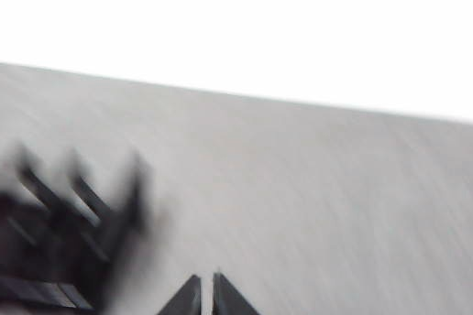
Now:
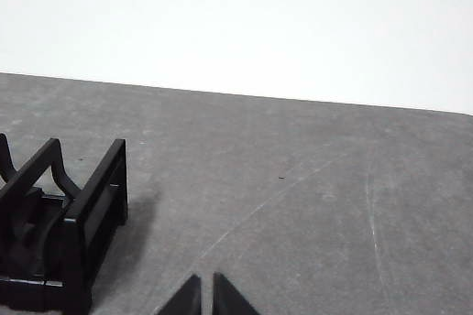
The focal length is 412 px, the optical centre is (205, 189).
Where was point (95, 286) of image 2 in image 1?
[110, 291]
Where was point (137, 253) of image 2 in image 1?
[149, 259]
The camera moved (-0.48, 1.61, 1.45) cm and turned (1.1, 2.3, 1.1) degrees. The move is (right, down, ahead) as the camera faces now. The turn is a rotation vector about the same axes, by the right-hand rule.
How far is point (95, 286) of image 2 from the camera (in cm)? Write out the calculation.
Same point in image 1: (110, 291)
Lens distortion: small
Without the rotation = (110, 291) rotated by (-1.1, -2.3, -1.1) degrees = (94, 303)
Shift in y = 303 − 286 = 17 px
Pixels from centre = 303 − 189 = 114 px
Depth = (focal length × move down − pixels from centre × move ahead) / shift = (412 × 1.61 − 114 × 1.45) / 17 = (663.32 − 165.3) / 17 = 498.02 / 17 = 29.3 cm
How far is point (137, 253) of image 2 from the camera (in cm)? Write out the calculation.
Same point in image 1: (149, 259)
Lens distortion: small
Without the rotation = (149, 259) rotated by (-1.1, -2.3, -1.1) degrees = (133, 269)
Shift in y = 269 − 253 = 16 px
Pixels from centre = 269 − 189 = 80 px
Depth = (focal length × move down − pixels from centre × move ahead) / shift = (412 × 1.61 − 80 × 1.45) / 16 = (663.32 − 116) / 16 = 547.32 / 16 = 34.2 cm
